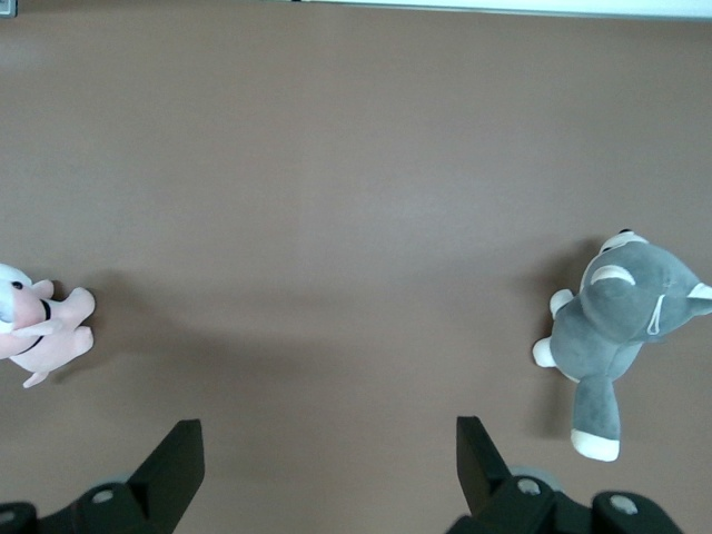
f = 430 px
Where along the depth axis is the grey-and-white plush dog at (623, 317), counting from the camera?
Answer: 47.1 cm.
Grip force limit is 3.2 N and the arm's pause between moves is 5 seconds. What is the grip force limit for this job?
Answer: The grip force limit is 3.2 N.
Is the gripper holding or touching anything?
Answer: No, the gripper's jaws are open and empty.
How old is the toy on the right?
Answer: Can't tell from the photo.
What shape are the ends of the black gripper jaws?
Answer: Pointed, like wedges
